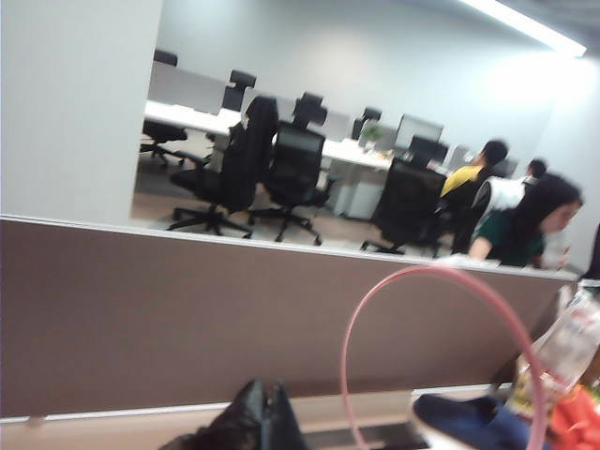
### Range to point [8, 190]?
[1] 5.6 feet
[2] 3.9 feet
[3] 2.7 feet
1

### Which is closer: point [73, 322], the bag located at [253, 417]?
[1] the bag located at [253, 417]
[2] point [73, 322]
1

### Where along the depth axis is point [417, 66], counting from the camera?
[1] 37.8 feet
[2] 18.7 feet
2

### Point [250, 141] or point [117, 44]: which one is farther away from the camera?
[1] point [250, 141]
[2] point [117, 44]
1

### How far off is point [137, 142] from the bag located at [253, 417]?
[1] 30.1 feet
[2] 15.3 feet
[3] 7.8 feet
3

### Tell me how far into the scene point [46, 170] sits, measured from the camera.
[1] 11.4 feet
[2] 6.0 feet
[3] 40.8 feet
[4] 21.6 feet
2

### Let me know the depth of point [137, 142].
[1] 14.7 feet
[2] 7.3 feet
[3] 3.6 feet
2

### What's the straight distance from point [73, 322] over to point [117, 44]?
[1] 5.7 feet
[2] 2.5 feet
[3] 3.7 feet
1

